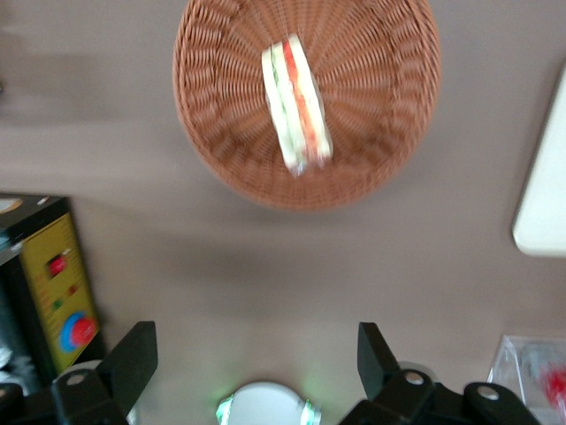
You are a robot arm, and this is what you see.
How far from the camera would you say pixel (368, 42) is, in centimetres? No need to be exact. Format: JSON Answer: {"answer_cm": 39}
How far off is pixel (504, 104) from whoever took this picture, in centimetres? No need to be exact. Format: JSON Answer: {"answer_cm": 42}
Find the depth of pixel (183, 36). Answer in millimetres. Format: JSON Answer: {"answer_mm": 366}
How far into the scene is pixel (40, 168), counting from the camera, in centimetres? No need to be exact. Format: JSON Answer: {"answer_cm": 50}
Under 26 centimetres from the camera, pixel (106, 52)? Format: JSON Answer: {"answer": false}
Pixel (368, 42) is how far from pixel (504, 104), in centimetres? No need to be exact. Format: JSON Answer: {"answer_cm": 18}
